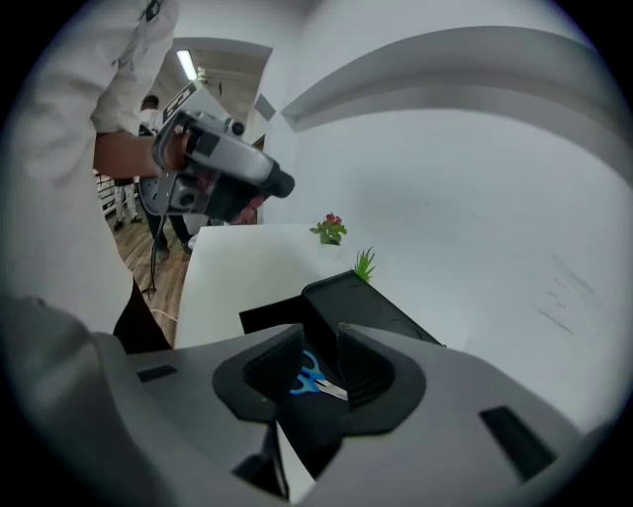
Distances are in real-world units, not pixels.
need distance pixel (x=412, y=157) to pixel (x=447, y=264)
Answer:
About 0.326 m.
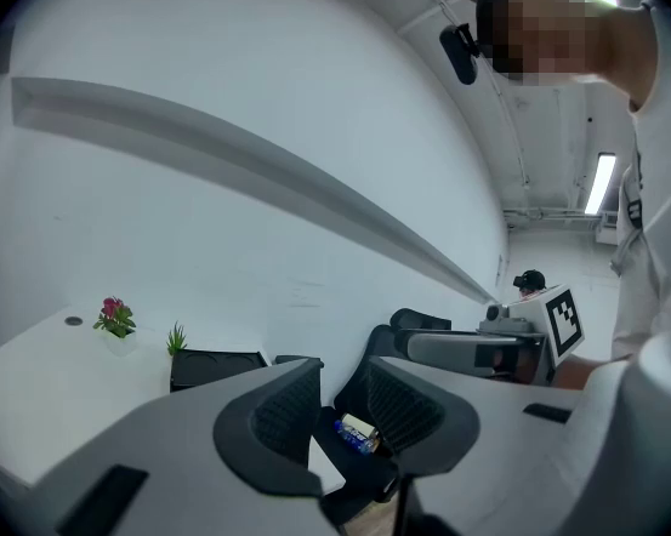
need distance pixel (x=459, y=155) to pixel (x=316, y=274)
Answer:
About 1.616 m.
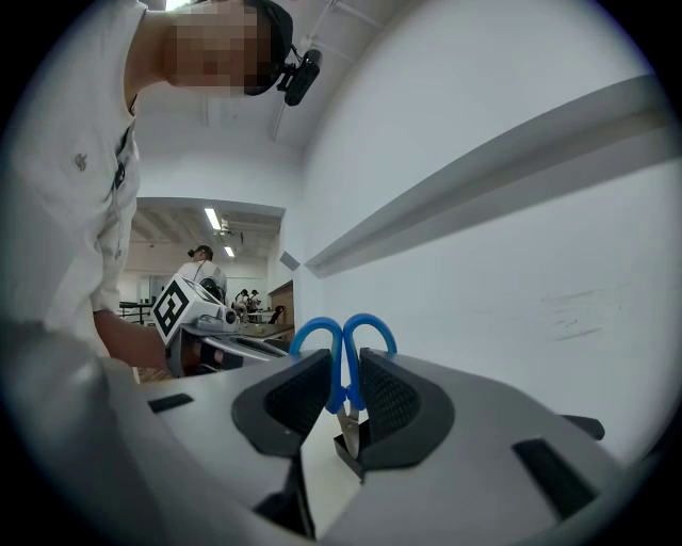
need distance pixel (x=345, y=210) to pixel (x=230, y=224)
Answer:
About 3.179 m.
